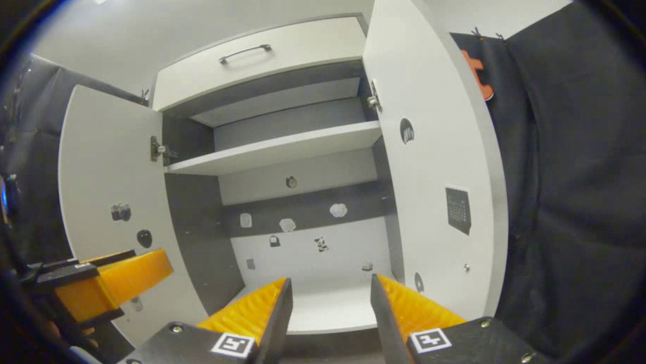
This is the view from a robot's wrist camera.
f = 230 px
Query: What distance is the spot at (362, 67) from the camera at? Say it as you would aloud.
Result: Three hundred seventy-five millimetres.
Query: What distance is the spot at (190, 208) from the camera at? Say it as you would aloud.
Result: Four hundred thirty-three millimetres.
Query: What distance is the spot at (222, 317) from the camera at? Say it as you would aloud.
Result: Eighty-six millimetres.
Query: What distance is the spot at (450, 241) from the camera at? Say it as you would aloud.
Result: One hundred eighty-one millimetres.
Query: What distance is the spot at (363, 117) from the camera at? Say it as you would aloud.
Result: Five hundred fifty-four millimetres.
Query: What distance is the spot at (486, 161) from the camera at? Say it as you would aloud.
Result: One hundred sixteen millimetres.
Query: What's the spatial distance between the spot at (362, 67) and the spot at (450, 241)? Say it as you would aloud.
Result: Three hundred sixty-nine millimetres.
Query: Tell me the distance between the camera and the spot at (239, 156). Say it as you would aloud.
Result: Three hundred seventy-six millimetres.
